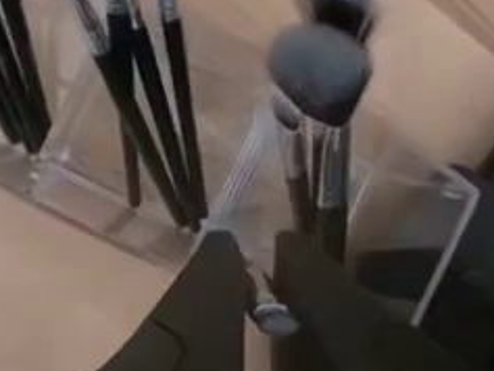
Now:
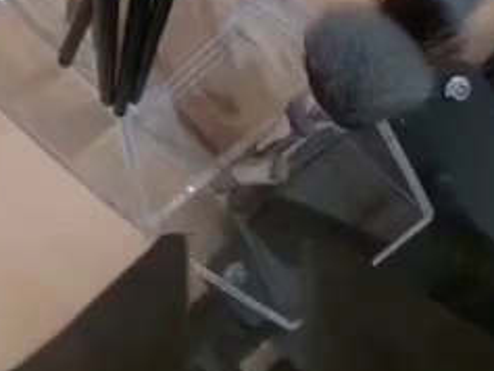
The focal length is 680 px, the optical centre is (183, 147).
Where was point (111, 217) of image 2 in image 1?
hidden
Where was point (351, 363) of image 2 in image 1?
on the gripper
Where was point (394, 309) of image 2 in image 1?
on the gripper
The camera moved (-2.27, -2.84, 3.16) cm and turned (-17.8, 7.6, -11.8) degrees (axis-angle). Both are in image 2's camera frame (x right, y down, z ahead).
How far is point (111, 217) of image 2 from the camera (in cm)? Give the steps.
In image 1: hidden, so can't triangulate
Estimated depth ≈ 26.2 cm
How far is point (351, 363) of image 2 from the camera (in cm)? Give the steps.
In image 1: it moves with the camera, so can't triangulate
Estimated depth ≈ 8.2 cm
